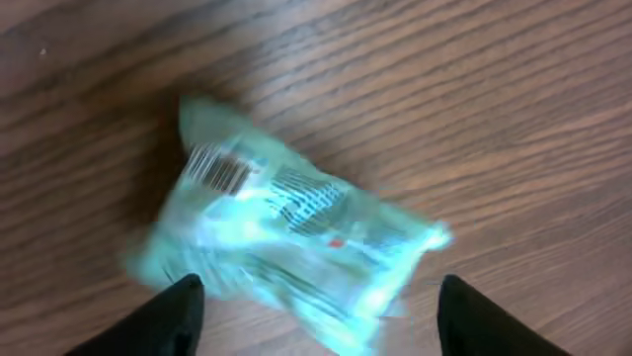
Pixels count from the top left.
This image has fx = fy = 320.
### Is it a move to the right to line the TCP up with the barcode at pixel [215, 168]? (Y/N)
N

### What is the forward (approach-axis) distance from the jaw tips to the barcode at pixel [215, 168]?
About 3.4 centimeters, forward only.

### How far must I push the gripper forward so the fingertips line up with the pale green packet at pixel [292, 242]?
3.7 centimeters forward.

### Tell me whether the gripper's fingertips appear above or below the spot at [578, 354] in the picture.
In the picture, the gripper's fingertips are above the spot at [578, 354].

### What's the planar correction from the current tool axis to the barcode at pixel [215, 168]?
It's 3.6 centimeters left and 2.5 centimeters up.

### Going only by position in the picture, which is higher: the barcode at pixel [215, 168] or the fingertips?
The barcode at pixel [215, 168] is higher in the picture.

